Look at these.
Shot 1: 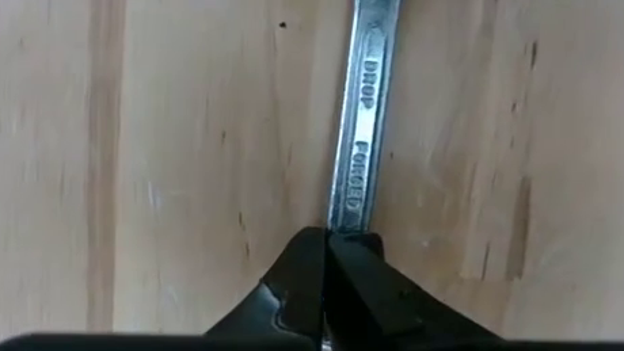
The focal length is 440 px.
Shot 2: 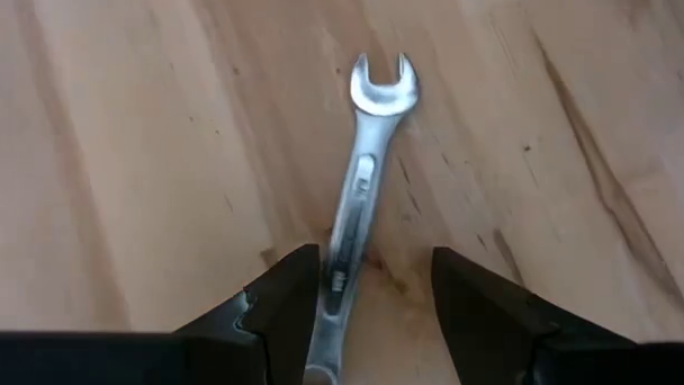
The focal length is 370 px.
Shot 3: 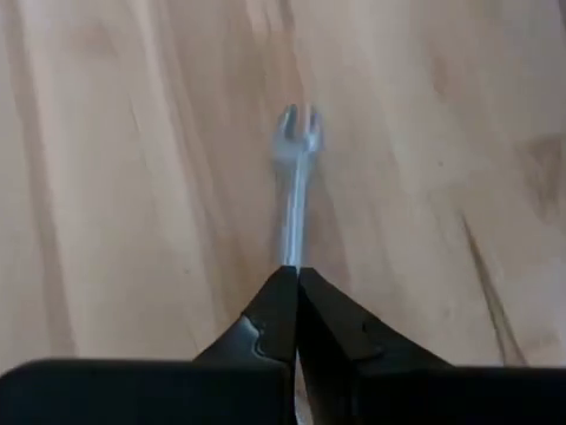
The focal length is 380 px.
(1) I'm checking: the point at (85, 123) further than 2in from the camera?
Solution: yes
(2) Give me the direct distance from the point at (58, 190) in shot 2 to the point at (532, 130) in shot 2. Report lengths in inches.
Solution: Around 6.2in, point to point.
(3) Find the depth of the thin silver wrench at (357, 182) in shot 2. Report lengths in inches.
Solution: 4.4in.
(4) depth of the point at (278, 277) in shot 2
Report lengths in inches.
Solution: Estimated at 3.1in.
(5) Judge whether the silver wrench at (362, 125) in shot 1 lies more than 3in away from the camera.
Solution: yes
